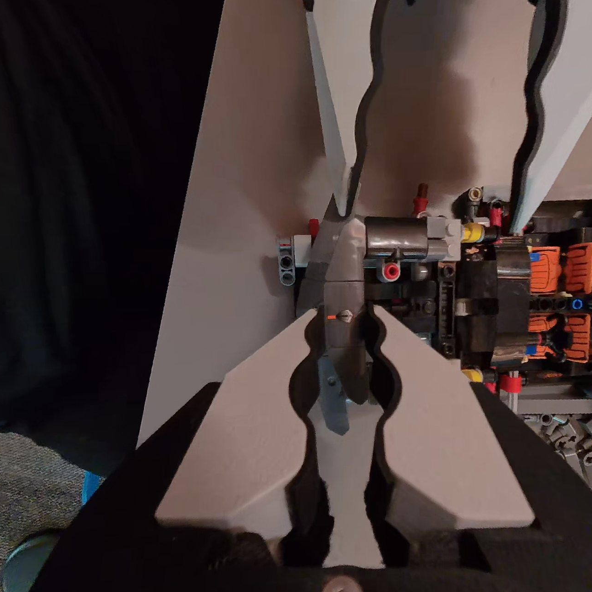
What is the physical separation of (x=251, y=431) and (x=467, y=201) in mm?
166

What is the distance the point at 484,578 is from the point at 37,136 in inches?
10.47

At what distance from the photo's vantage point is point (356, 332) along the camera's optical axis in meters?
0.134

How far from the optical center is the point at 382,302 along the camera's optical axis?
0.536 feet

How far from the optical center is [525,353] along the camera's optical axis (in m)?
0.155

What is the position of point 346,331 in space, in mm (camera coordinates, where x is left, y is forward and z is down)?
(-20, 134, 14)

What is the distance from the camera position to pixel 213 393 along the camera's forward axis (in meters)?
0.091

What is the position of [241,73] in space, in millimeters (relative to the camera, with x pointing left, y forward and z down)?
(23, 202, -105)

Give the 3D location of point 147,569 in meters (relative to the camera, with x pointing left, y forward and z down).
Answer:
(0.022, 0.054, 0.042)

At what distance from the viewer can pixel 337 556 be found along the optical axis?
0.195 m

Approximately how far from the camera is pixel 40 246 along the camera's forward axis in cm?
22.6

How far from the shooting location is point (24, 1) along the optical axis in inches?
9.55

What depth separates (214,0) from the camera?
0.347 m

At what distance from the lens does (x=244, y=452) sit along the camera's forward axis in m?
0.073
